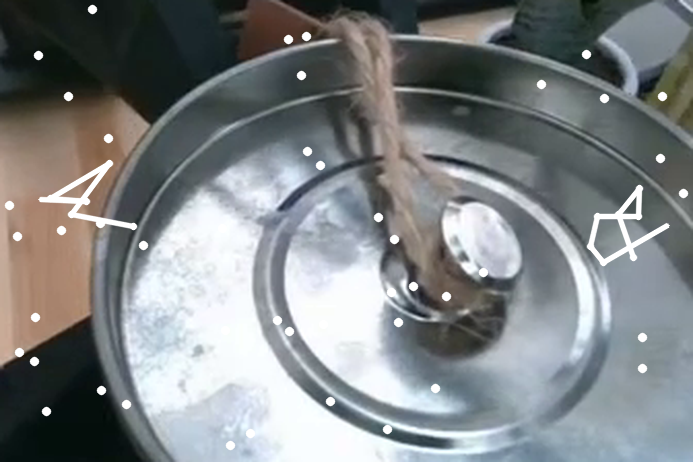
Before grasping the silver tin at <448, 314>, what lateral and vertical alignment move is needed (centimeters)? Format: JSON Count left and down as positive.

{"left_cm": -0.2, "down_cm": -1.9}

